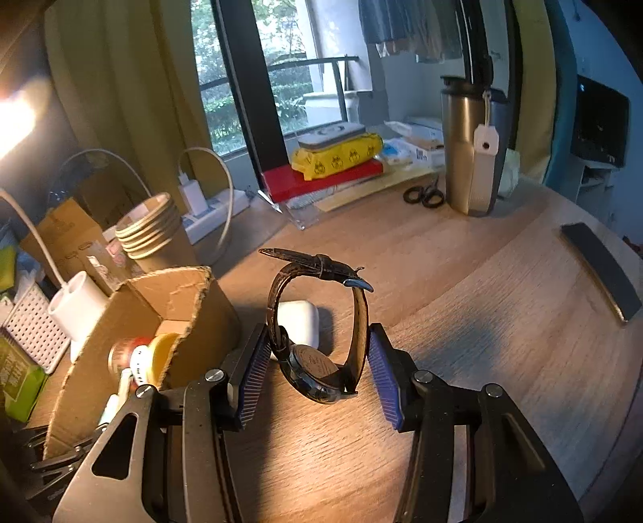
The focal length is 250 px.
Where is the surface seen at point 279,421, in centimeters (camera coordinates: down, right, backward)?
(11.2, -2.7, -14.9)

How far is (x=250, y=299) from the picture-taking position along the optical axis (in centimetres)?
24.5

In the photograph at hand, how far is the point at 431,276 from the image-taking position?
219 mm

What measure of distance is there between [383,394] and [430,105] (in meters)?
2.55

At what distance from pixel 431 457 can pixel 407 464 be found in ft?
0.35

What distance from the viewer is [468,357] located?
0.15m

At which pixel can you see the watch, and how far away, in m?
(318, 374), 0.107 m

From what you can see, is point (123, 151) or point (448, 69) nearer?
point (123, 151)

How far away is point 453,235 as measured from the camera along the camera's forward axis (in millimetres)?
254

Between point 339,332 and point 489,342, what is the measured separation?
12.6cm

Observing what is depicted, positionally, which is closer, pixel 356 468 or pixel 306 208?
pixel 356 468

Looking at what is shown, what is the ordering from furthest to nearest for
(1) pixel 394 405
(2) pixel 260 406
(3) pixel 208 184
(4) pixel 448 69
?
(4) pixel 448 69
(3) pixel 208 184
(2) pixel 260 406
(1) pixel 394 405

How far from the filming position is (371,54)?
1474mm

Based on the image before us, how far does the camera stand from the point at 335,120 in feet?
6.60

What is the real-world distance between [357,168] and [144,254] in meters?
0.31

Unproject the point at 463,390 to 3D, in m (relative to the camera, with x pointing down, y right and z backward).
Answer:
(0.045, 0.052, -0.069)

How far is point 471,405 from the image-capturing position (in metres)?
0.06

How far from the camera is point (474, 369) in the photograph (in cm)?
14.4
